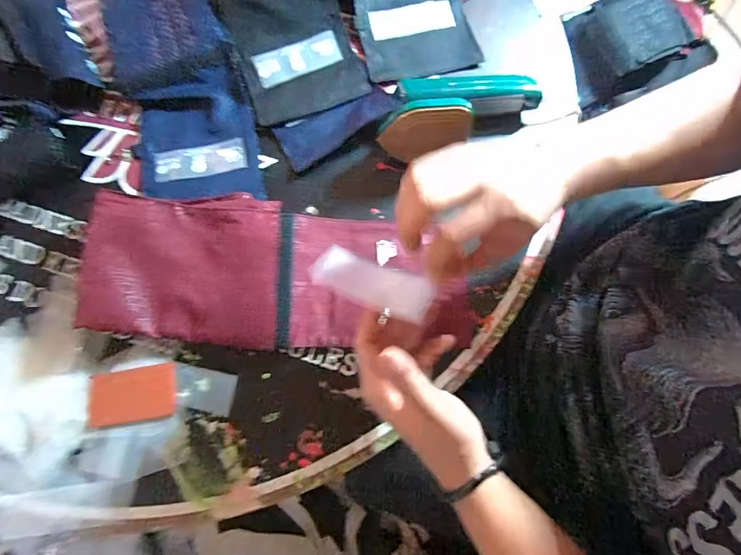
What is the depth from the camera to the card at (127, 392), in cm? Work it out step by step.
Edges: (87, 403), (177, 388)
Real size across the view ≈ 9.3 cm
Size in pixels = √((177 - 87)² + (403 - 388)²) = 91 px
Focal length ≈ 410 px
Depth = focal length · real size / size in pixels = 410 · 9.3 / 91 = 41.9 cm
